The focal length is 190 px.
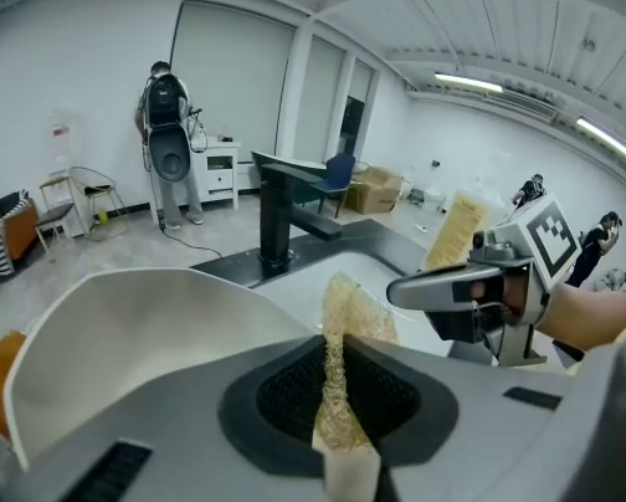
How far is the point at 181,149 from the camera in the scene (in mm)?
1301

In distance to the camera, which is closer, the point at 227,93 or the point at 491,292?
the point at 491,292

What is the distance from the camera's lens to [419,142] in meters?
3.664

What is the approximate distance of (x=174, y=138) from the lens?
3.973 feet

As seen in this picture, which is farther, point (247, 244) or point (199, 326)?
point (247, 244)

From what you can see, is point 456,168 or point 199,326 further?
point 456,168

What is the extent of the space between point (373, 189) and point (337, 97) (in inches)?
76.01

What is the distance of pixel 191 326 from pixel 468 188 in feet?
1.715

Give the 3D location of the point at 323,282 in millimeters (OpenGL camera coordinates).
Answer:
(22, -67, -391)

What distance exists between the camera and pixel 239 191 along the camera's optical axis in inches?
102.85

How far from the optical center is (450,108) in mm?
2840

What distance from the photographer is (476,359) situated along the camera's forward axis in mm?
232

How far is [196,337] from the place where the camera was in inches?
8.89

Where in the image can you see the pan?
(128,328)

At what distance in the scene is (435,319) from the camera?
177mm

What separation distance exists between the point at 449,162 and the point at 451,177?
34.3 cm

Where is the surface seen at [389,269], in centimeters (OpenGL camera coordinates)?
(18.7, -4.5, -43.6)
